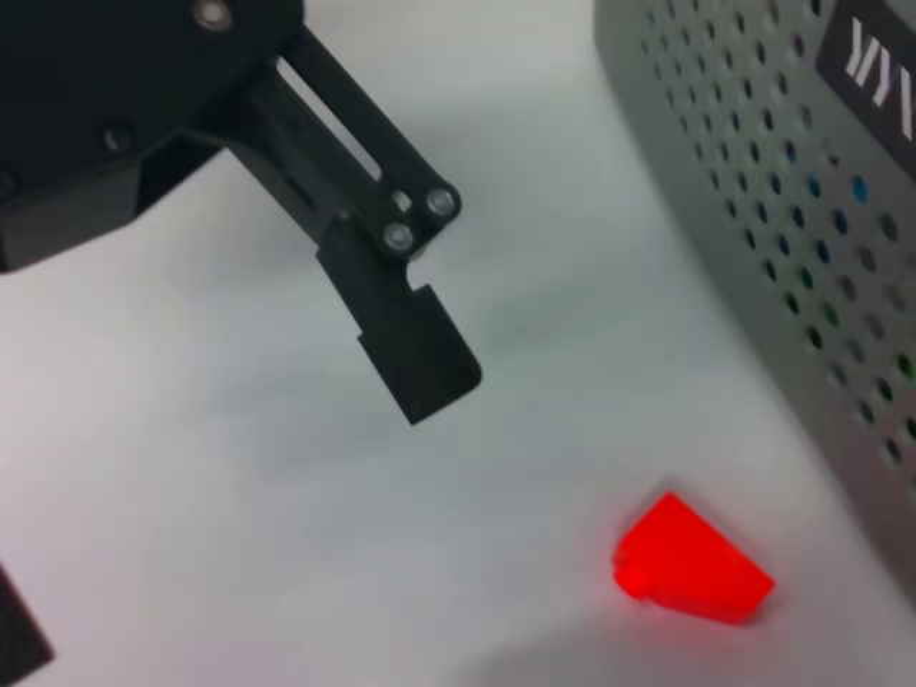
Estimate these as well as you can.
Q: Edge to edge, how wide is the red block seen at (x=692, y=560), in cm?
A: about 2.2 cm
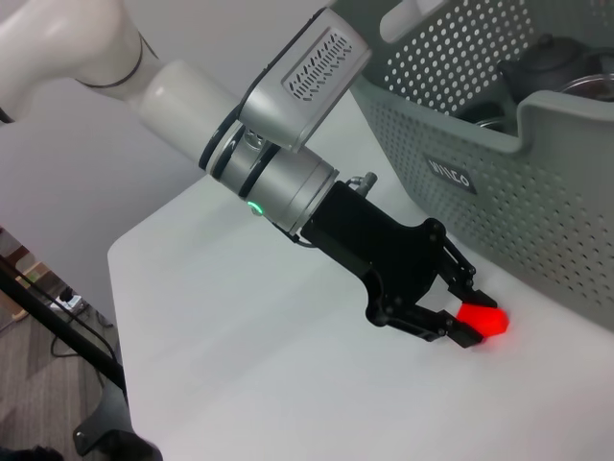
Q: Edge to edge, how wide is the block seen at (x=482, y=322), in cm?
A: about 2.0 cm
